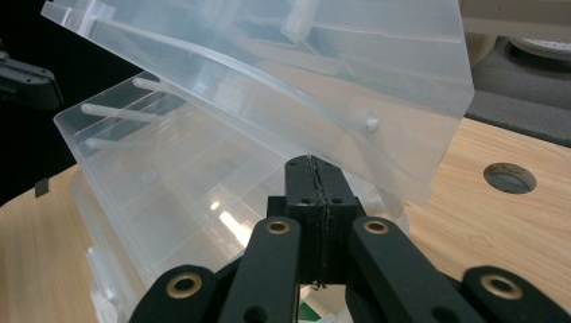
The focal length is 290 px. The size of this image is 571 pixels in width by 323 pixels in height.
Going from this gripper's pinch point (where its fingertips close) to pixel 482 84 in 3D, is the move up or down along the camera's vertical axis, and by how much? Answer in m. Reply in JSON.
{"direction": "up", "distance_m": 0.394}

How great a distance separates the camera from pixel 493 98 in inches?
53.62

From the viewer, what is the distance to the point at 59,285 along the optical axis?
0.344m

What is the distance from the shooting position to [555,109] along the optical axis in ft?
4.034

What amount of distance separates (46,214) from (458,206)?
0.574 meters

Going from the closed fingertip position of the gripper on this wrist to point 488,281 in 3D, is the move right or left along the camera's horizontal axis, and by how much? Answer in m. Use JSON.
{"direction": "right", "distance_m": 0.030}

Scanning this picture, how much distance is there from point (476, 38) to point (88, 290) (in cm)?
179.8

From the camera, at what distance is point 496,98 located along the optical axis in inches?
53.51

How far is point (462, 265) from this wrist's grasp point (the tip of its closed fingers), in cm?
24.4

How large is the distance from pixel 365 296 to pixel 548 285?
28.3 cm

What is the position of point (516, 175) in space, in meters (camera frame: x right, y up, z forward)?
(0.267, -0.017, 0.335)

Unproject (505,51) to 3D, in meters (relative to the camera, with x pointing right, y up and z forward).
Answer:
(1.237, 0.614, 1.627)

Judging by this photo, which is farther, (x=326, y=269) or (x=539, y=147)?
(x=539, y=147)

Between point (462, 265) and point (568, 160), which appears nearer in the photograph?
point (462, 265)

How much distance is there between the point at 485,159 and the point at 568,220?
0.328ft

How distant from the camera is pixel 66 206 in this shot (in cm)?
45.2

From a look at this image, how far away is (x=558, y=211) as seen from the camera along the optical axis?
0.965 feet

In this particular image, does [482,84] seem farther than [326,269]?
Yes

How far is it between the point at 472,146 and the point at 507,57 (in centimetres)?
164.4

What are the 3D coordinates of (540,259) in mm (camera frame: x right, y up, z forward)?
(233, -89, 264)

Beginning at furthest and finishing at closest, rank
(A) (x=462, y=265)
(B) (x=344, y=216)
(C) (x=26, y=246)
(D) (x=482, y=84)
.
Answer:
(D) (x=482, y=84)
(C) (x=26, y=246)
(A) (x=462, y=265)
(B) (x=344, y=216)

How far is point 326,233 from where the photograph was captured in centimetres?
8.0

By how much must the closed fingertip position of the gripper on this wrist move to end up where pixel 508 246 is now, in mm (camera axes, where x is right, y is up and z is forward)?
(205, -76, 166)

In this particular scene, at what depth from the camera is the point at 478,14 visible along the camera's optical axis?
3.794 ft

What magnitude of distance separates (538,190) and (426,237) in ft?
0.454

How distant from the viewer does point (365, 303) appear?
0.068 m

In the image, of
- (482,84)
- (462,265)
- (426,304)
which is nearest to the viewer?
(426,304)
